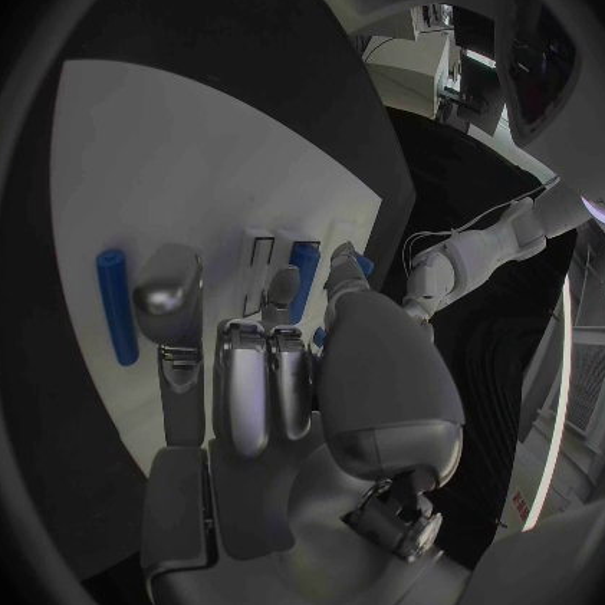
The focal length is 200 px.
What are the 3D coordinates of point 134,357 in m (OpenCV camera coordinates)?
(-0.093, 0.024, 0.082)

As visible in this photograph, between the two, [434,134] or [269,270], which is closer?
[269,270]

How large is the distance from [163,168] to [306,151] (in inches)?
4.38

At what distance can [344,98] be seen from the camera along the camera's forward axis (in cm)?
14.5

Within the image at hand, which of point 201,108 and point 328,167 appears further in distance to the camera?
point 328,167

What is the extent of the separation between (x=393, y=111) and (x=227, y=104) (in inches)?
65.23

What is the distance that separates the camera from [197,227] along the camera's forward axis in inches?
4.02

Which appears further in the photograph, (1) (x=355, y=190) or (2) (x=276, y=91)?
(1) (x=355, y=190)

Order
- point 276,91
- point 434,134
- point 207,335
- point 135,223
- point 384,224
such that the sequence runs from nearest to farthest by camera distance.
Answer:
point 135,223
point 276,91
point 207,335
point 384,224
point 434,134

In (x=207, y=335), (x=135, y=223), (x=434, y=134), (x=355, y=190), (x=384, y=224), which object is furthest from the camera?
(x=434, y=134)

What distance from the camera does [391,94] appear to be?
1046 millimetres

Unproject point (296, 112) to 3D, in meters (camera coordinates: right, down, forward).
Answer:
(-0.005, -0.113, 0.118)

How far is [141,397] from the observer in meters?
0.107

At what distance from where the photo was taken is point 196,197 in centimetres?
9.3

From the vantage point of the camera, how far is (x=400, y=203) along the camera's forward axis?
0.437 meters

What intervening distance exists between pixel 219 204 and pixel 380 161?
259 millimetres

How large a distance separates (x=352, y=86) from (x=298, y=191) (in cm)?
11.3

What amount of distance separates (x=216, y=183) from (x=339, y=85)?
0.139 meters

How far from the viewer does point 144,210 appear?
0.073 m

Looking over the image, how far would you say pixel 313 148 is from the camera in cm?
14.7

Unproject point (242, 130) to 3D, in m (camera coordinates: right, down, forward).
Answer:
(-0.036, -0.082, 0.095)

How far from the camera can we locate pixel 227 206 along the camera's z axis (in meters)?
0.112

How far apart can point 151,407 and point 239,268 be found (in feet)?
0.372
